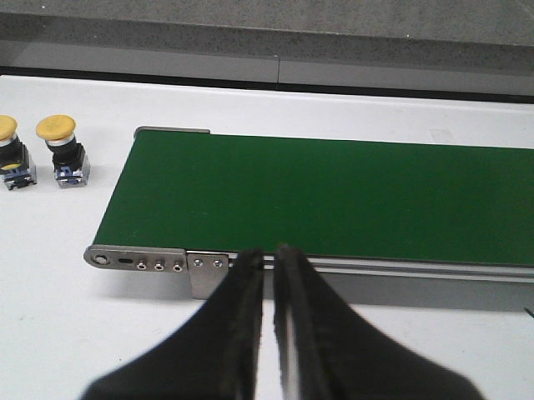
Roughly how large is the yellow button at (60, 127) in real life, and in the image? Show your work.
True span ≈ 3.6 cm
Opposite edges: (37, 127), (74, 127)
Apparent span = 74 - 37 = 37 px
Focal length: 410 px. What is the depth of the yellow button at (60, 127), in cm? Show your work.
Distance = focal length × true span / apparent span = 410 × 3.6 / 37 = 39.9 cm
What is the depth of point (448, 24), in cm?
58.5
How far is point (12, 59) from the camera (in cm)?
60.6
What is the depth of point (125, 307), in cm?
36.6
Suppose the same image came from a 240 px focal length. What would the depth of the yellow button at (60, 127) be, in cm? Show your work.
Distance = focal length × true span / apparent span = 240 × 3.6 / 37 = 23.4 cm
